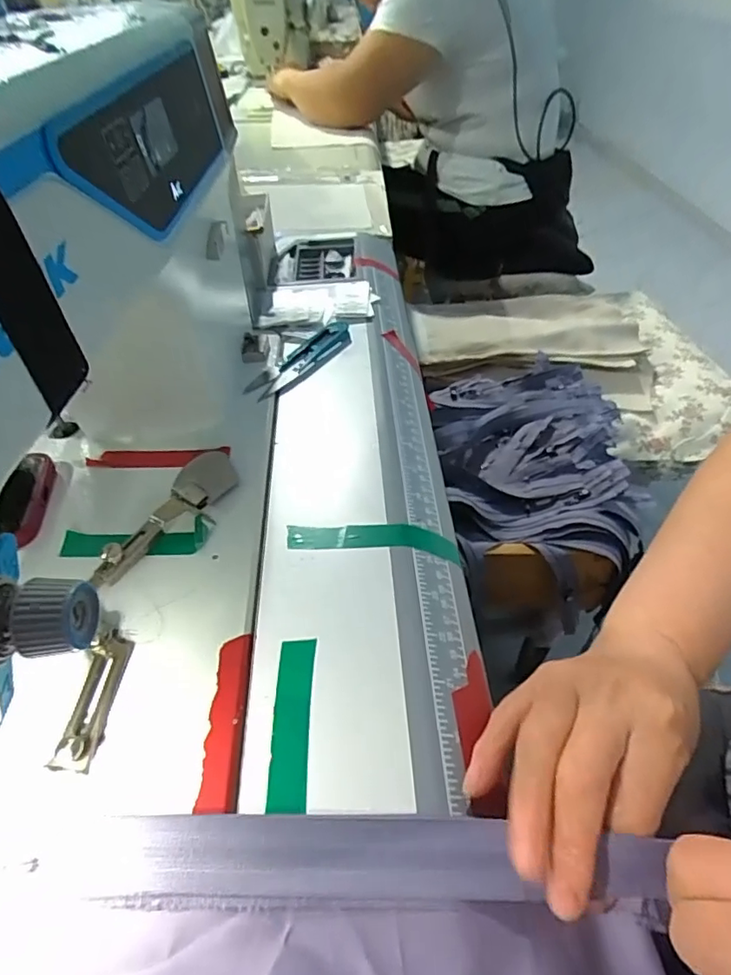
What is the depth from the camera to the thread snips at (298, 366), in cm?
45.5
